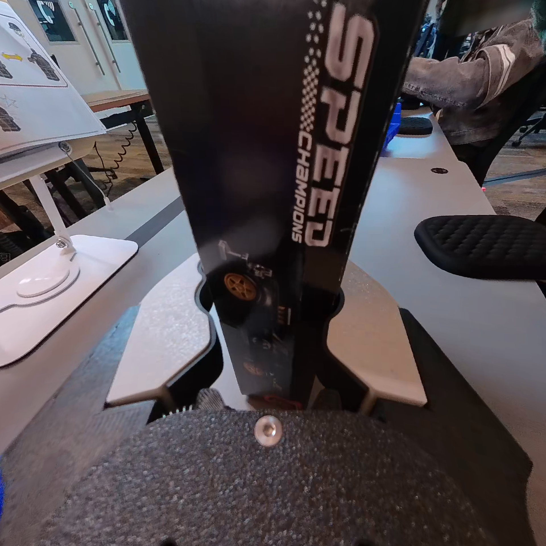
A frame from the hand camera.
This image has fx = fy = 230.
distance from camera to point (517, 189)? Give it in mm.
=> 1870 millimetres
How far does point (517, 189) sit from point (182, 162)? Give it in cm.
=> 278.9 centimetres
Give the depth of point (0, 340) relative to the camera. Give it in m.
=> 0.269 metres
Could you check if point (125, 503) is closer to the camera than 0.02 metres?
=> No
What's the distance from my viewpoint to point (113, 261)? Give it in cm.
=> 36.1 centimetres
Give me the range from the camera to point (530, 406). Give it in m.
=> 0.192 metres
